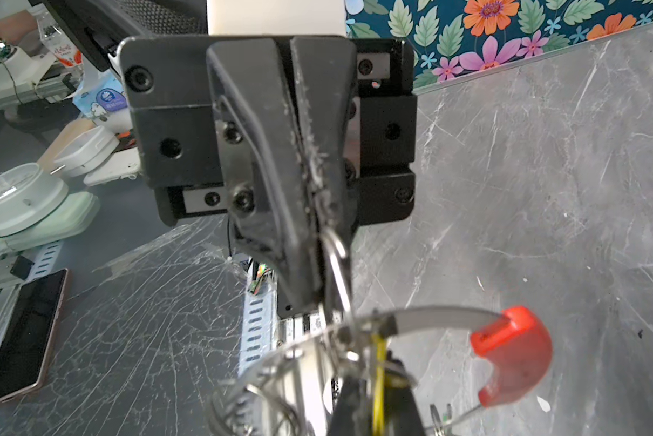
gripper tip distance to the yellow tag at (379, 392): 0.020 m
